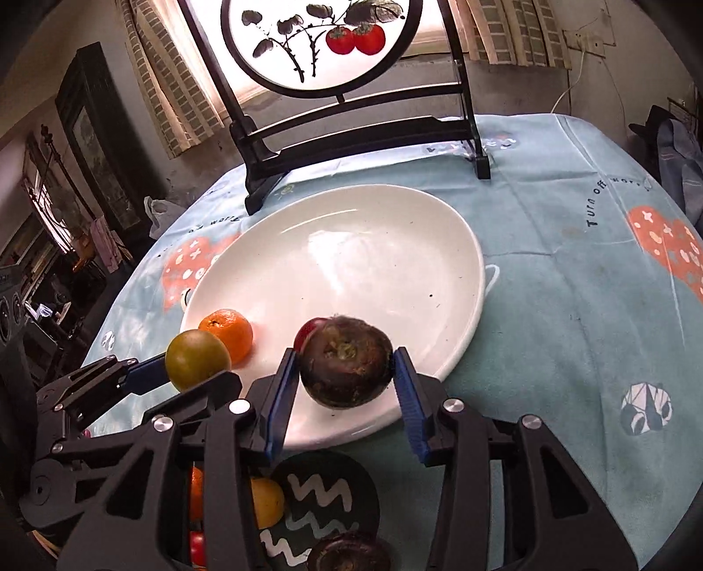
depth from camera for the spot at pixel (424,236)
Report lengths in centimeters. -> 22.2
depth from camera for the spot at pixel (202,365)
Report lengths in centimeters. -> 11.5
depth from camera for the spot at pixel (516,98)
Report lengths in centimeters. -> 62.6
depth from camera for the spot at pixel (153,351)
Report lengths in centimeters. -> 25.1
depth from camera for the spot at pixel (411,167)
Report lengths in centimeters. -> 34.0
depth from camera for the spot at pixel (531,187)
Report lengths in centimeters. -> 23.3
